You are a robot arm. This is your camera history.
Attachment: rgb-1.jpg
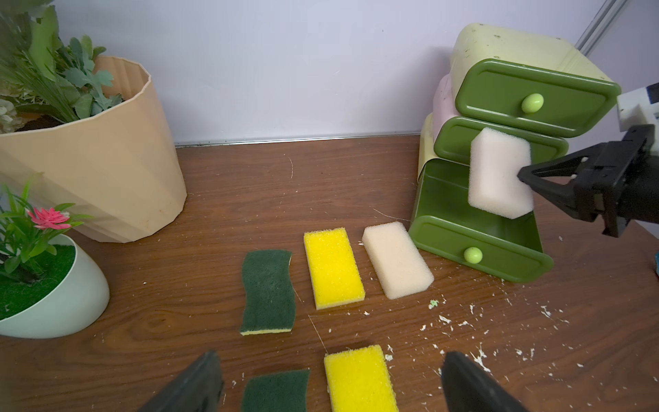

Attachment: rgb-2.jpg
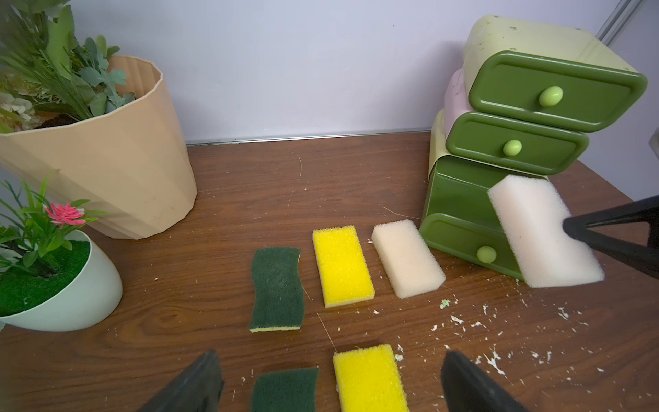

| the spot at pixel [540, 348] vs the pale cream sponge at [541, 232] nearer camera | the pale cream sponge at [541, 232] |
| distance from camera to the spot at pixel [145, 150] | 277mm |
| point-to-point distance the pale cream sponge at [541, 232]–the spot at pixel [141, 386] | 454mm |
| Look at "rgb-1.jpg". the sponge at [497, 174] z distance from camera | 305mm |
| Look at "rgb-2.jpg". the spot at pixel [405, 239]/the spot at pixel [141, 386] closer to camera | the spot at pixel [141, 386] |
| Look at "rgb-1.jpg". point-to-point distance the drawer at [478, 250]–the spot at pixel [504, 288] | 80mm |
